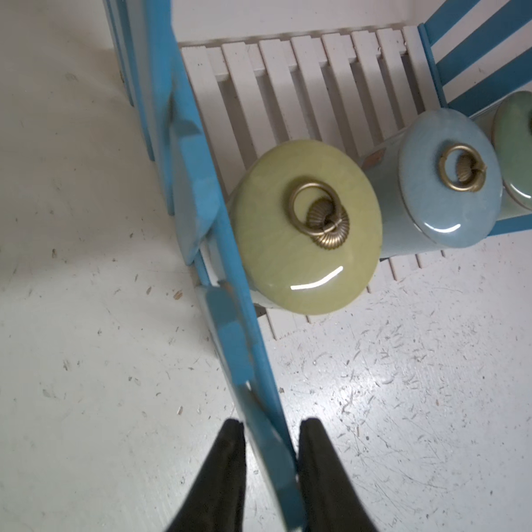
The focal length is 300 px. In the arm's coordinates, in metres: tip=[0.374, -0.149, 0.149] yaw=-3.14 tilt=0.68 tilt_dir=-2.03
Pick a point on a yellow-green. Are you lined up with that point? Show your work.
Yellow-green: pixel (304, 230)
Going straight down, the gripper lands at: (273, 432)
Error right in the image ≈ 0.021 m
Error up in the image ≈ 0.067 m
Image right, in the arm's axes = (cos(yaw), sin(yaw)) = (cos(-3.14), sin(-3.14)) = (-1.000, -0.002)
Image up, in the arm's axes = (-sin(yaw), cos(yaw)) = (0.002, -1.000)
Move = error right * image right + error up * image up = 0.021 * (-1.000, -0.002) + 0.067 * (0.002, -1.000) = (-0.021, -0.067) m
New position = tip + move = (0.374, -0.149) + (-0.021, -0.067) = (0.353, -0.216) m
Distance to move = sqrt((-0.021)^2 + (-0.067)^2) = 0.070 m
Lined up (within 0.02 m)? 0.070 >= 0.02, so no
